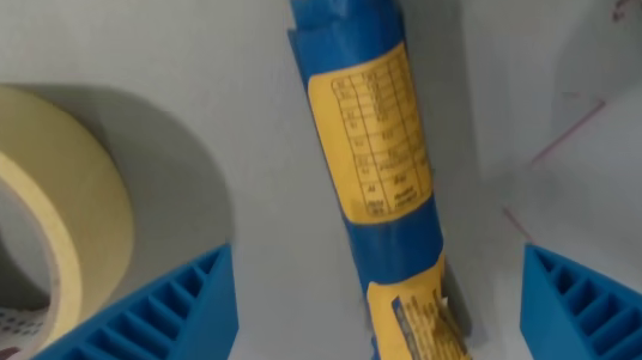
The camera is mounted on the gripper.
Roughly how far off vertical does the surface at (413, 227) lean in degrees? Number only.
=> 64
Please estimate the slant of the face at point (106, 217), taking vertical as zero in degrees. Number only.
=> 0
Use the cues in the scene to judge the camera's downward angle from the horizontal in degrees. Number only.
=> 72
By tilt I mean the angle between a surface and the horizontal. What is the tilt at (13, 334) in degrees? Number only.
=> 89
